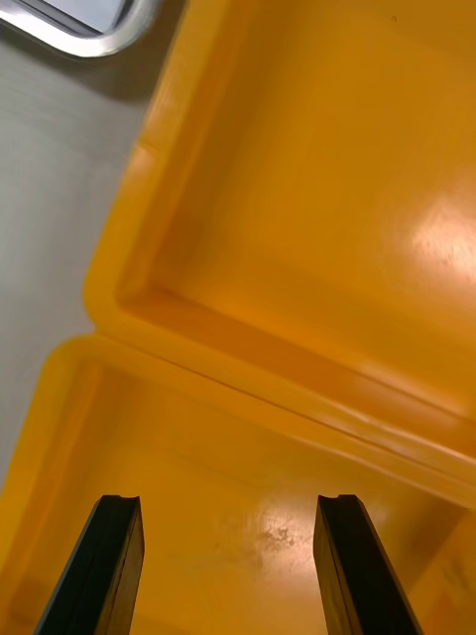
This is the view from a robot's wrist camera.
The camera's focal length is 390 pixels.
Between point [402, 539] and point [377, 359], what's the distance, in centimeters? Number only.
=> 15.8
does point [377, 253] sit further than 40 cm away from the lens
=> no
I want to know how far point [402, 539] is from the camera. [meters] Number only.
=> 0.313
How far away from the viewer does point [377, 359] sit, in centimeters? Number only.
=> 27.5
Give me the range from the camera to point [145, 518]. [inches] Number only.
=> 11.8
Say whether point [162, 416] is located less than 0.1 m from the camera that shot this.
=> no
